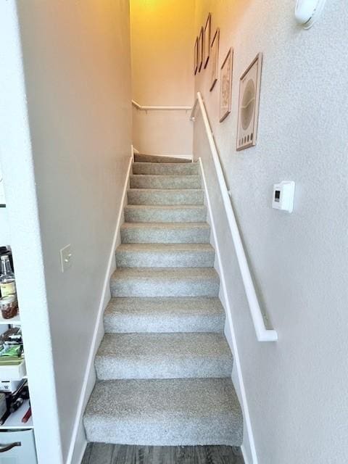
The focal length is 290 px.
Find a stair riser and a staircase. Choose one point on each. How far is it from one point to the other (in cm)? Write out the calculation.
Stair riser: at (165, 431), depth ≈ 183.3 cm
Staircase: at (164, 322), depth ≈ 232.3 cm
Gap across the image ≈ 53.4 cm
Depth gap = 232.3 - 183.3 = 49.0 cm
Distance = √(gap across the image² + depth gap²) = √(53.4² + 49.0²) = 72.5 cm
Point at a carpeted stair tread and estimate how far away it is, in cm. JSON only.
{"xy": [164, 412], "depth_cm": 184.8}
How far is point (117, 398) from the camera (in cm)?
193.9
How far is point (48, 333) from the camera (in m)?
1.422
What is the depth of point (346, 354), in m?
0.959
